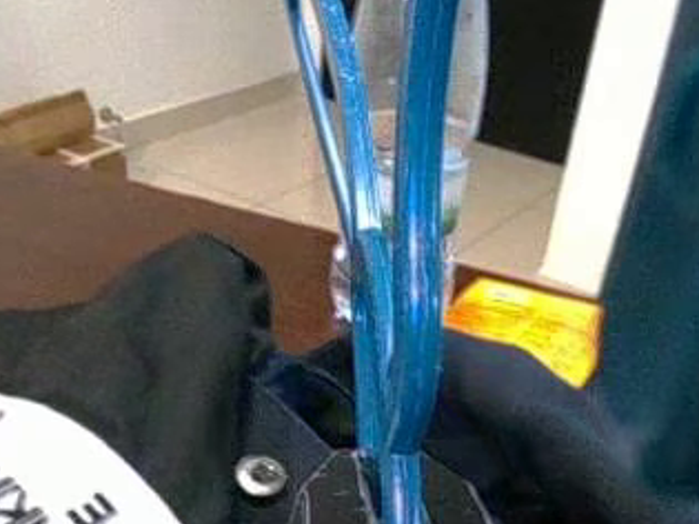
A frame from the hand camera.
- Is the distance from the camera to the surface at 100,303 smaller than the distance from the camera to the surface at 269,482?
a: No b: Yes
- a
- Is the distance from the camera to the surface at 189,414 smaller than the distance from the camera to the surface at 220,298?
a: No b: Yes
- b
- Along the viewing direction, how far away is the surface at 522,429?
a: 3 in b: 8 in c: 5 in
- b
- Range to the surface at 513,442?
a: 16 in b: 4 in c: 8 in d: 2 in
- c
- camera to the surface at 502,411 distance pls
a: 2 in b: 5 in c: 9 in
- c
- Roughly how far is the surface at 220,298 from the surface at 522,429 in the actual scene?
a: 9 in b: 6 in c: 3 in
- c
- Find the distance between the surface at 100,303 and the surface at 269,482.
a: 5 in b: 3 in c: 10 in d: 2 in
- b
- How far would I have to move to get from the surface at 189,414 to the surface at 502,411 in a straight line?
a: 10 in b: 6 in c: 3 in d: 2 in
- c
